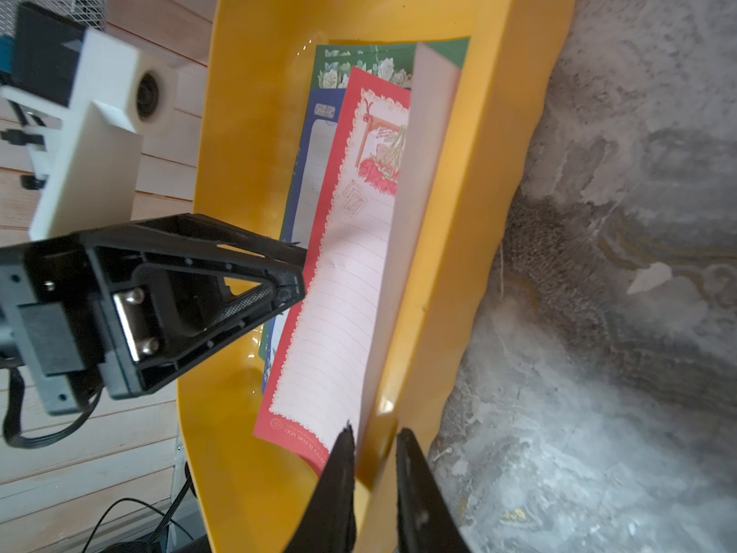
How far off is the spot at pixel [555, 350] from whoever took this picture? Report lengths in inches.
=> Roughly 4.7 in.
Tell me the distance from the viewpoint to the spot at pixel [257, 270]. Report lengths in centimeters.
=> The depth is 14.0 cm.
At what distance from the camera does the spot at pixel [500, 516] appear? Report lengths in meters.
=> 0.134 m or so.
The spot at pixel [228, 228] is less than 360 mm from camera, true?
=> Yep
